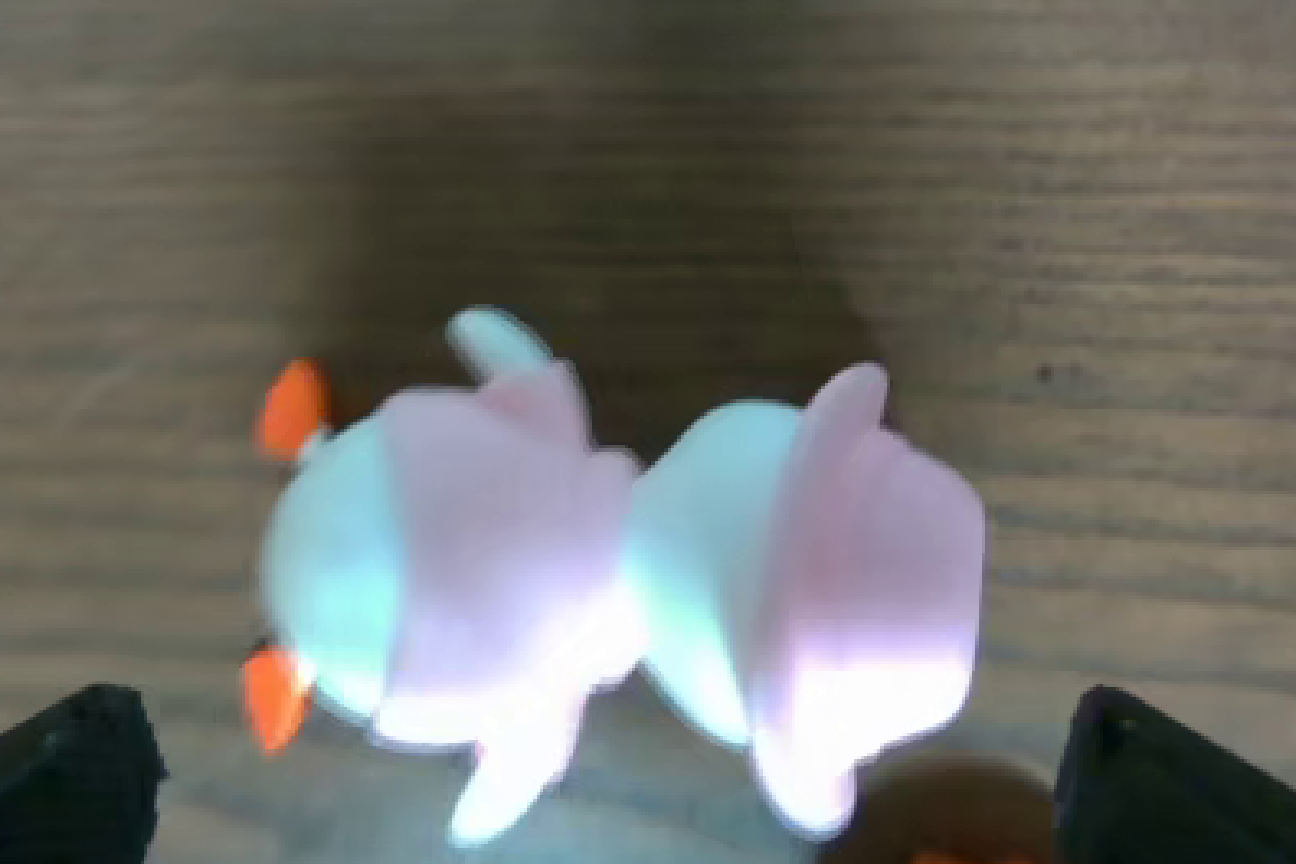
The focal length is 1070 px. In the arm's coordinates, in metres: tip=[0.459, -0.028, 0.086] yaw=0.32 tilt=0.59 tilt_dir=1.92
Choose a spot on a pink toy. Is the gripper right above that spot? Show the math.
Pink toy: pixel (489, 564)
Spot straight below the gripper: (587, 661)
Offset right in the picture ≈ -0.013 m
Offset up in the picture ≈ 0.014 m
Picture right, in the arm's axes = (cos(yaw), sin(yaw)) = (cos(0.32), sin(0.32)) = (0.949, 0.315)
Picture up, in the arm's axes = (-sin(yaw), cos(yaw)) = (-0.315, 0.949)
Move = offset right × picture right + offset up × picture up = -0.013 × (0.949, 0.315) + 0.014 × (-0.315, 0.949) = (-0.017, 0.009) m
Goal = tip + move = (0.459, -0.028) + (-0.017, 0.009) = (0.442, -0.019) m
Length of the move = √((-0.017)² + 0.009²) = 0.019 m
Lined up (within 0.02 m)? 0.019 < 0.02, so yes
